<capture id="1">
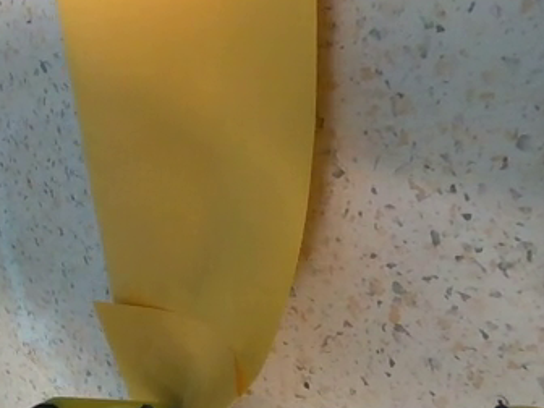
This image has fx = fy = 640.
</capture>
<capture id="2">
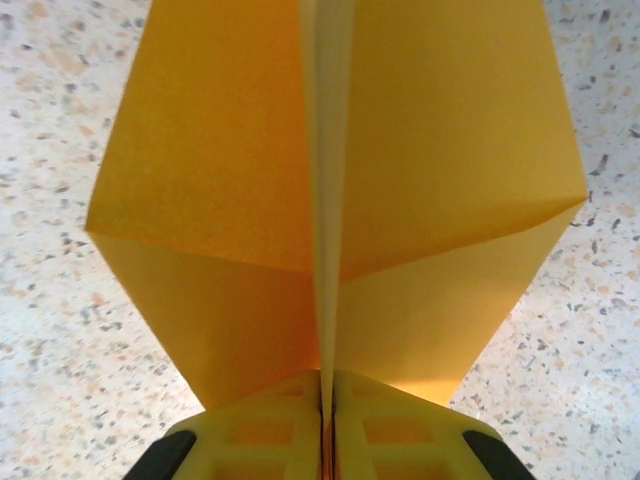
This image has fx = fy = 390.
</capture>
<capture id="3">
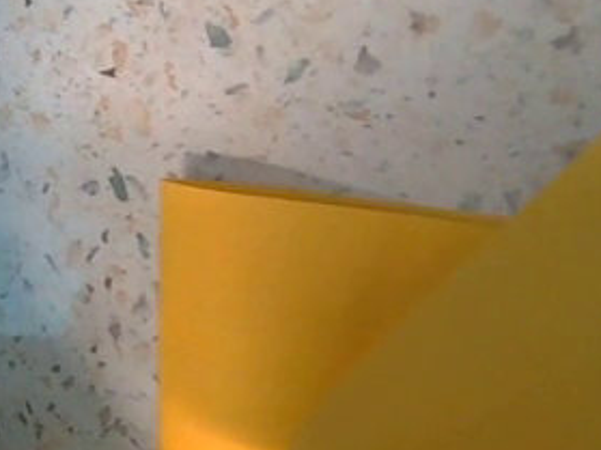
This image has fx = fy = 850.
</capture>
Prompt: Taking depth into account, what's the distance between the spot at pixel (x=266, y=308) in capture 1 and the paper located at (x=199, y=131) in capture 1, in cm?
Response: 4.8

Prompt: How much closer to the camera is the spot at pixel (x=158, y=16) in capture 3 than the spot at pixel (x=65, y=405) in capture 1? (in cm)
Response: 7.9

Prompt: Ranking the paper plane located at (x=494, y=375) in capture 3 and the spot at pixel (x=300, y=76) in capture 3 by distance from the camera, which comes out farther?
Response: spot at pixel (x=300, y=76) in capture 3

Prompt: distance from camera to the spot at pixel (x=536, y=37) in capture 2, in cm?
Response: 8.0

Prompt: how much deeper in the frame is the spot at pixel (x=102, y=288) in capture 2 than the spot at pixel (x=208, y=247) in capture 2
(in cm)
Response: 3.1

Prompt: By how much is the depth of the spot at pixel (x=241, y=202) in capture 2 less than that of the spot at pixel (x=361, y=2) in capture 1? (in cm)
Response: 4.0

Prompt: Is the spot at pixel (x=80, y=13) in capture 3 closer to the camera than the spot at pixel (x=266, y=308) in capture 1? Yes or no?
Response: Yes.

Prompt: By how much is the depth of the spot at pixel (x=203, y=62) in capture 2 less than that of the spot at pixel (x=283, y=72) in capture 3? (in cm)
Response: 2.4

